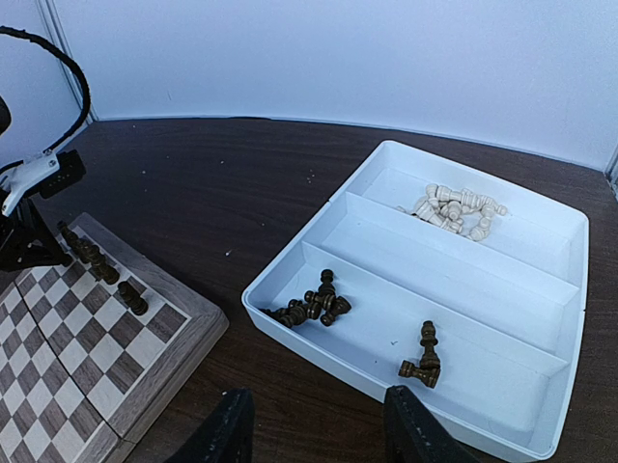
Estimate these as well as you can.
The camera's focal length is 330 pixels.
Say the depth of the spot at (496, 95). Report lengths in millimetres. Format: JSON -> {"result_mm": 420}
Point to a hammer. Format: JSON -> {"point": null}
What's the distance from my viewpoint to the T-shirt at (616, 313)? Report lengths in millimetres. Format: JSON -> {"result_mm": null}
Give a pixel on a white three-compartment tray, and its distance along the optical axis in millimetres. Format: JSON -> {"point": [454, 265], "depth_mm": 303}
